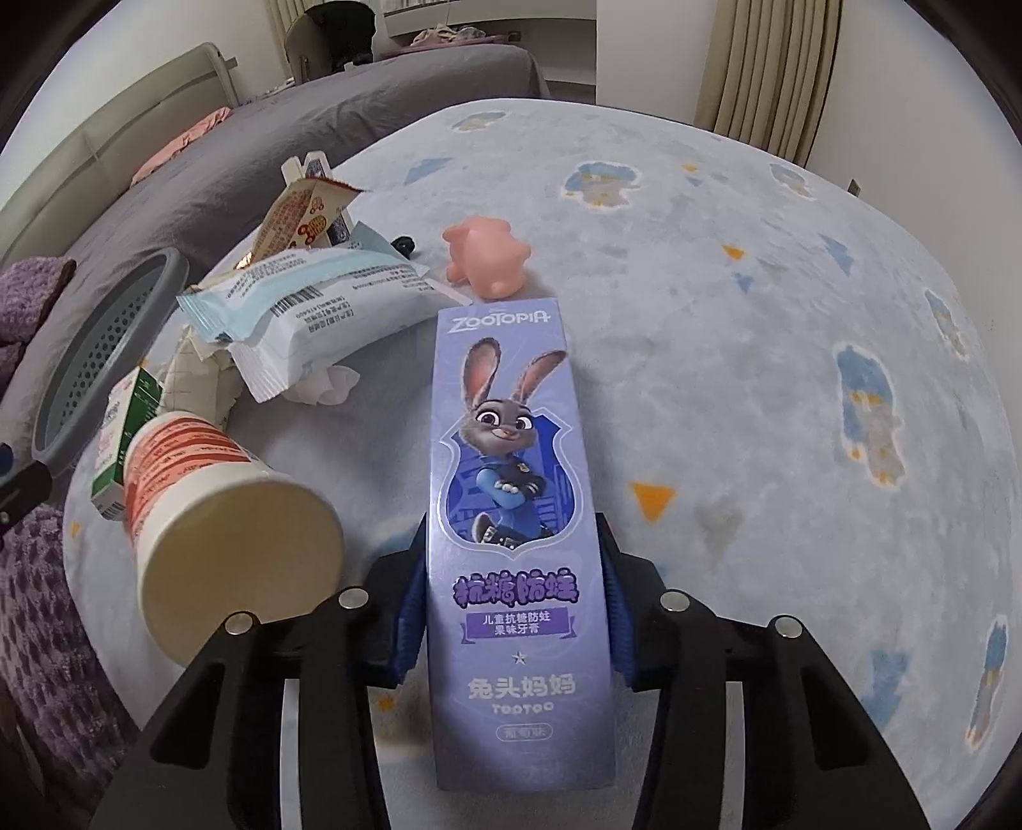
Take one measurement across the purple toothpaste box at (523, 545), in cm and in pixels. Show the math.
Actual size: about 4.3 cm
Endpoints: (428, 552), (597, 541)
Apparent size = sqrt((597 - 428)^2 + (552 - 541)^2) = 169 px
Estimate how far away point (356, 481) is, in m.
0.142
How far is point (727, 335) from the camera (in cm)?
16.5
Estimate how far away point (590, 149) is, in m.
0.274
